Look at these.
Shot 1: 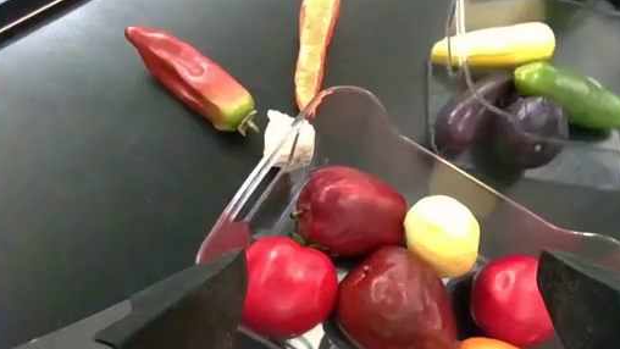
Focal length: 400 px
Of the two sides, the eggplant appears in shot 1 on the right.
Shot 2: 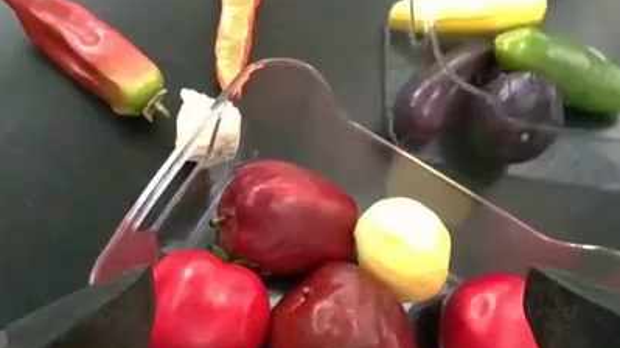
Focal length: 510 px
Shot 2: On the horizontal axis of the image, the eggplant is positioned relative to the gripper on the right.
